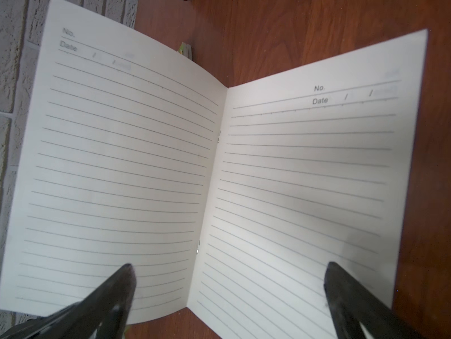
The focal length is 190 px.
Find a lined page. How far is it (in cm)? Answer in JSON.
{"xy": [306, 198], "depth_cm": 12.1}
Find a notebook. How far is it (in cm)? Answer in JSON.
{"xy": [207, 182], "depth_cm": 19.1}
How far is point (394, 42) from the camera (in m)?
0.097
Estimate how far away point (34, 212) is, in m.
0.134
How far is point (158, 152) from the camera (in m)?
0.157
